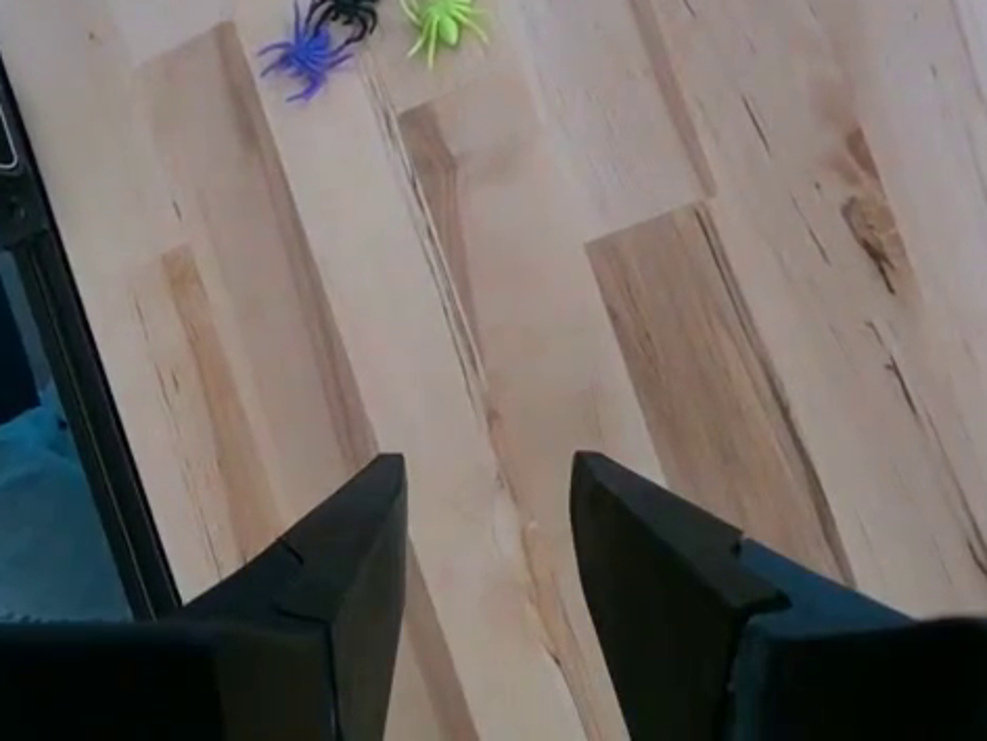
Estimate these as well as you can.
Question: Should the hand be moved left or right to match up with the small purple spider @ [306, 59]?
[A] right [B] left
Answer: [B]

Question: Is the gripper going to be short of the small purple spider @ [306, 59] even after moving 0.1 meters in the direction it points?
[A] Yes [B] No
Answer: [A]

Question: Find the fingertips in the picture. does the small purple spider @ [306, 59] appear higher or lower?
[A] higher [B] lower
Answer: [A]

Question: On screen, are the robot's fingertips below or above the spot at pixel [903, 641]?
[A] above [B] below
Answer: [A]

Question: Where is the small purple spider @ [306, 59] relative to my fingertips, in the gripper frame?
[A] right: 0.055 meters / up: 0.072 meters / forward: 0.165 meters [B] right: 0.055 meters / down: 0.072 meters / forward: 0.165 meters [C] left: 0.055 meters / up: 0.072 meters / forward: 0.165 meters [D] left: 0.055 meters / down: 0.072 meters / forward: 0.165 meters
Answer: [C]

